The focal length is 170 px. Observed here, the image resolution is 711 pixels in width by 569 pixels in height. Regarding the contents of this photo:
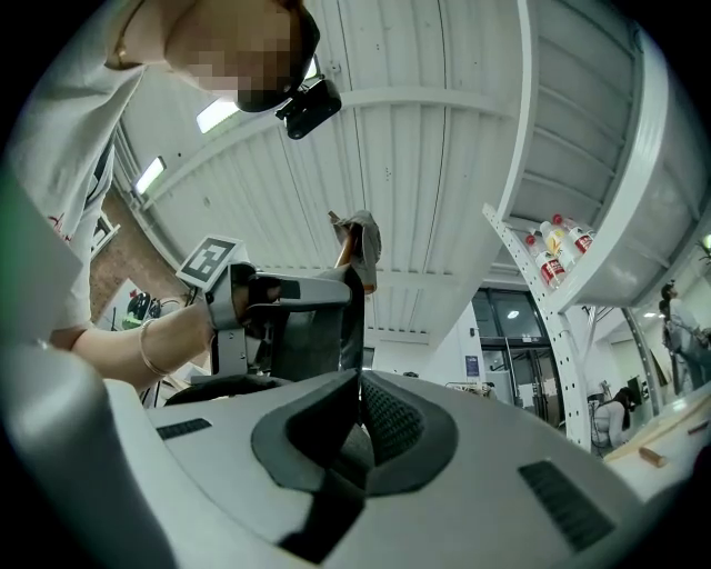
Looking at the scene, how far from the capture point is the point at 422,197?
1489 millimetres

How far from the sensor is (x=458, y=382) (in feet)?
9.229

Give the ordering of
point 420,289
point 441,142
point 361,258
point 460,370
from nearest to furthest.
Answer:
point 361,258 < point 441,142 < point 420,289 < point 460,370

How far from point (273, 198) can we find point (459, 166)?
200.4 centimetres

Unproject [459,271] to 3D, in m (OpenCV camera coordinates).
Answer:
(1.346, -0.172, 2.034)

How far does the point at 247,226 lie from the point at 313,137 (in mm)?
1627

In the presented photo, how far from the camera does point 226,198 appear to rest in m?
1.819

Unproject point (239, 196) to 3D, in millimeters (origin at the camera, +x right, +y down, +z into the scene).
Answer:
(-1557, -1162, 1781)

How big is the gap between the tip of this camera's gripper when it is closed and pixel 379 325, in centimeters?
363.1

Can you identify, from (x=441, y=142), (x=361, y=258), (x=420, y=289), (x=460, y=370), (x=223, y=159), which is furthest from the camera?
(x=460, y=370)

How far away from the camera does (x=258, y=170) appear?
1.514 metres

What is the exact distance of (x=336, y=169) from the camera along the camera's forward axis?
1.433 m

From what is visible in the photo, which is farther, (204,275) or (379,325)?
(379,325)

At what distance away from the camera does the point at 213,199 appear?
184.2 centimetres

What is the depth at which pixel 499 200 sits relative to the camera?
1.252 meters

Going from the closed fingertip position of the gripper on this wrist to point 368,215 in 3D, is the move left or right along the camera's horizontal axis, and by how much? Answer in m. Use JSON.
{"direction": "right", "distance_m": 0.034}

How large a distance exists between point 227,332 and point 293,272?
105.13 inches

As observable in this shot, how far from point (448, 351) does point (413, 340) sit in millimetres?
814

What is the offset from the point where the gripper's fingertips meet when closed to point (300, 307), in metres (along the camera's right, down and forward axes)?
(-0.050, -0.030, 0.055)

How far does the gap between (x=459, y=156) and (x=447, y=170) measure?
6.70 inches

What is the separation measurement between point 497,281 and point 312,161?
17.613ft

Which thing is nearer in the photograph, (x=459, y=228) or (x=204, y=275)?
(x=204, y=275)

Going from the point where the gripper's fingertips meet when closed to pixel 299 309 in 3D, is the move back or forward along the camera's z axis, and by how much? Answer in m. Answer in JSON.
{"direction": "forward", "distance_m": 0.056}

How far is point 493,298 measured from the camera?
4.169m

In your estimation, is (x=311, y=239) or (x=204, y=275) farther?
(x=311, y=239)

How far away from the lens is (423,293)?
2564mm

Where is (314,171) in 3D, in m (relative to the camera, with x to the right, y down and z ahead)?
(-0.435, -1.138, 1.476)
